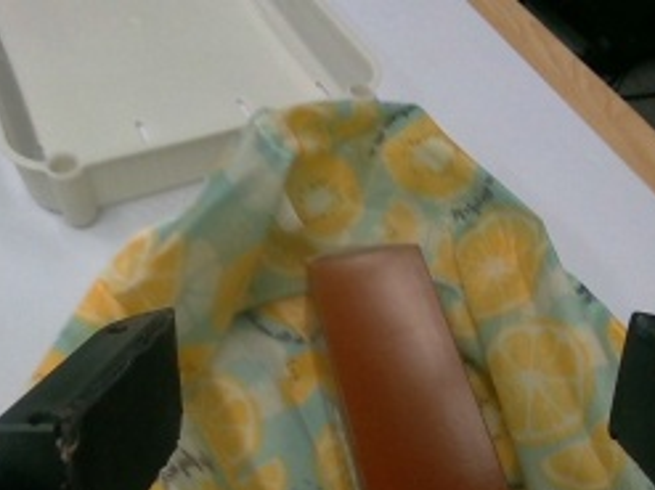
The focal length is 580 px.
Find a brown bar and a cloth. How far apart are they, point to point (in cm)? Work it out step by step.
Brown bar: pixel (415, 438), depth ≈ 19.9 cm
Cloth: pixel (534, 369), depth ≈ 22.0 cm
Gap in the image plane ≈ 5.3 cm
Depth gap = 22.0 - 19.9 = 2.1 cm
Straight-line distance = √(gap in the image plane² + depth gap²) = √(5.3² + 2.1²) = 5.7 cm
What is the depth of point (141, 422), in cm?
8.1
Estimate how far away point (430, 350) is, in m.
0.217
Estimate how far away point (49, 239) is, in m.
0.288
